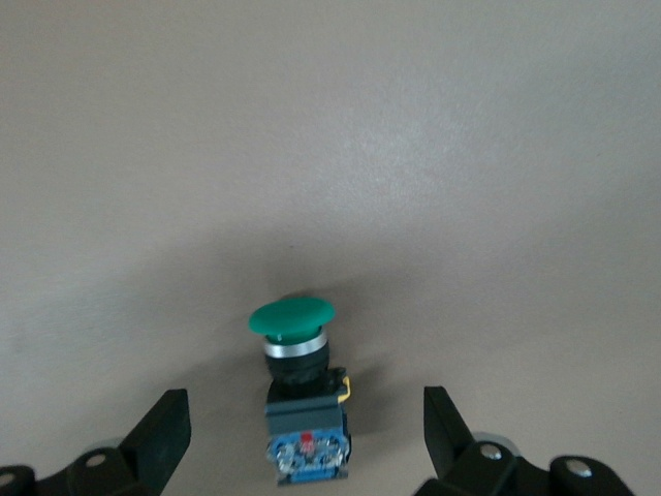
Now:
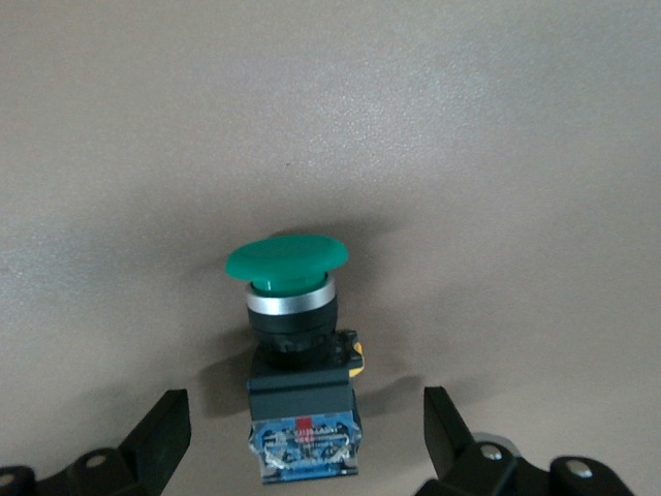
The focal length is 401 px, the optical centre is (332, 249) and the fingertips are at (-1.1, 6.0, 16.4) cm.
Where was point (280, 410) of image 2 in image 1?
[289, 428]
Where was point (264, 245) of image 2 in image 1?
[276, 307]
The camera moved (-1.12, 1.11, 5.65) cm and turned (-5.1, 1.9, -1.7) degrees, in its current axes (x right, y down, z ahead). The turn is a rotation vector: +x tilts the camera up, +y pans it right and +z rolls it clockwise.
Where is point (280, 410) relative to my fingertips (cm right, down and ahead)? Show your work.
Same point in image 1: (289, 428)
Lens distortion: small
With the camera's turn undone = (289, 428) rotated by (5.1, -1.9, 1.7) degrees = (273, 386)
Shift in y = 386 − 410 = -24 px
Pixels from centre = 386 − 249 = 137 px
Depth = (focal length × move down − pixels from centre × move ahead) ÷ shift = (401 × 1.11 − 137 × 5.65) ÷ (-24) = (445.11 − 774.05) ÷ (-24) = -328.94 ÷ (-24) = 13.7 cm
Right of the camera = (x − centre x) × depth ÷ focal length = (280 − 332) × 13.7 ÷ 401 = -1.8 cm
Down from the camera = (y − centre y) × depth ÷ focal length = (410 − 249) × 13.7 ÷ 401 = 5.5 cm
From the fingertips = (right, down, depth) − fingertips = (-1.8, 5.5, 13.7) − (-1.1, 6.0, 16.4) = (-0.7, -0.5, -2.7) cm
Is that point where the fingertips would close? maybe
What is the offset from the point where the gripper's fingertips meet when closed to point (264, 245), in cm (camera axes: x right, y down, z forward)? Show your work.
Same point in image 1: (276, 307)
Lens distortion: small
With the camera's turn undone = (276, 307) rotated by (5.1, -1.9, 1.7) degrees = (262, 269)
Shift in y = 269 − 245 = 24 px
Pixels from centre = 269 − 249 = 20 px
Depth = (focal length × move down − pixels from centre × move ahead) ÷ shift = (401 × 1.11 − 20 × 5.65) ÷ 24 = (445.11 − 113) ÷ 24 = 332.11 ÷ 24 = 13.8 cm
Right of the camera = (x − centre x) × depth ÷ focal length = (264 − 332) × 13.8 ÷ 401 = -2.3 cm
Down from the camera = (y − centre y) × depth ÷ focal length = (245 − 249) × 13.8 ÷ 401 = -0.1 cm
From the fingertips = (right, down, depth) − fingertips = (-2.3, -0.1, 13.8) − (-1.1, 6.0, 16.4) = (-1.2, -6.1, -2.6) cm
Is that point where the fingertips would close? no
